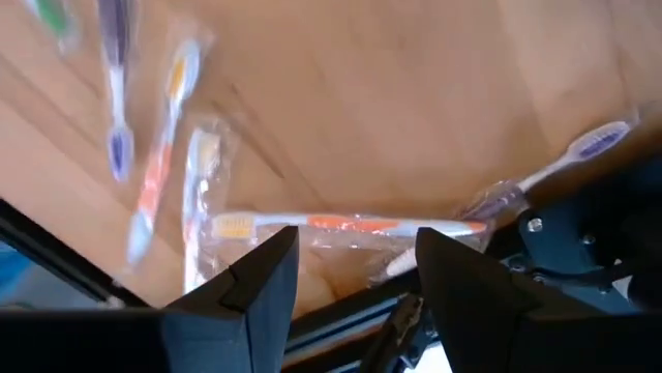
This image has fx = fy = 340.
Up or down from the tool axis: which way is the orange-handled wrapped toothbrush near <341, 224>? Down.
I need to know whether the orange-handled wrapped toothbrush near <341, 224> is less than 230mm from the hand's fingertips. Yes.
